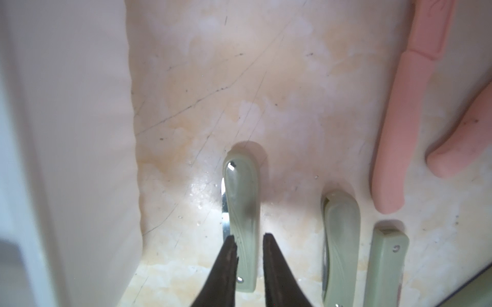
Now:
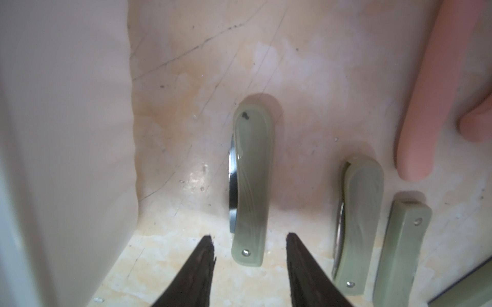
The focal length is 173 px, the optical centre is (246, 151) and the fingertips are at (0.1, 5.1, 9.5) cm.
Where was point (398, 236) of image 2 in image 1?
[379, 261]
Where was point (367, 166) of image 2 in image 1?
[344, 202]
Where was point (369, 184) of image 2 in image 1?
[347, 218]
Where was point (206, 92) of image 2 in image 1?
[199, 142]
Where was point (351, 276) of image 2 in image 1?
[339, 298]
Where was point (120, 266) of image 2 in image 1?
[127, 293]
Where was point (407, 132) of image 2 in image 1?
[378, 171]
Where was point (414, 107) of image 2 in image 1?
[383, 149]
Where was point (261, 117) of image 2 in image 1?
[246, 165]
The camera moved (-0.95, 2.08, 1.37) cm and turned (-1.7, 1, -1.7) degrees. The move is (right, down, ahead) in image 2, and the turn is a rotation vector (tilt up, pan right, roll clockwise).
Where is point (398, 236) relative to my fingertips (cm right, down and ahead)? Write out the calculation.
Match in image 1: (379, 261)
Lens distortion: small
With the camera's turn undone = (379, 261) rotated by (1.7, -1, 1.7) degrees = (369, 256)
Shift in x = 369 - 398 = -29 px
Pixels from centre = 369 - 246 = 123 px
Depth = (focal length * move right - pixels from centre * move ahead) / shift = (173 * (-0.95) - 123 * 1.37) / (-29) = (-164.35 - 168.51) / (-29) = -332.86 / (-29) = 11.5 cm
Right of the camera ≈ 10.2 cm
Down from the camera ≈ 5.3 cm
From the fingertips = (right, down, depth) - fingertips = (10.2, 5.3, 11.5) - (0.1, 5.1, 9.5) = (10.1, 0.2, 2.0) cm
Between the fingers? no
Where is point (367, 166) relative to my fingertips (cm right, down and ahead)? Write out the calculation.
Match in image 1: (344, 202)
Lens distortion: small, but non-square pixels can throw off triangulation
Depth by eye ≈ 9.6 cm
Right of the camera = (x - centre x) * depth / focal length = (367 - 246) * 9.6 / 173 = 6.7 cm
Down from the camera = (y - centre y) * depth / focal length = (166 - 151) * 9.6 / 173 = 0.8 cm
From the fingertips = (right, down, depth) - fingertips = (6.7, 0.8, 9.6) - (0.1, 5.1, 9.5) = (6.6, -4.3, 0.1) cm
Between the fingers? no
